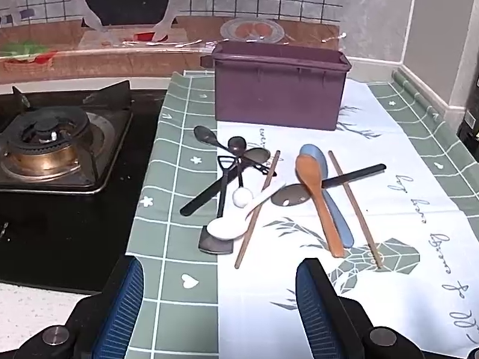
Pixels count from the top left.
the purple organizer box long side	182 mm.
lens-to-black utensil handle at pixel [378, 168] distance	446 mm.
point-to-point distance the white spoon at pixel [227, 227]–the wooden spoon at pixel [307, 168]	132 mm.
nearer to lens (the wooden spoon at pixel [307, 168] / the purple organizer box)	The wooden spoon.
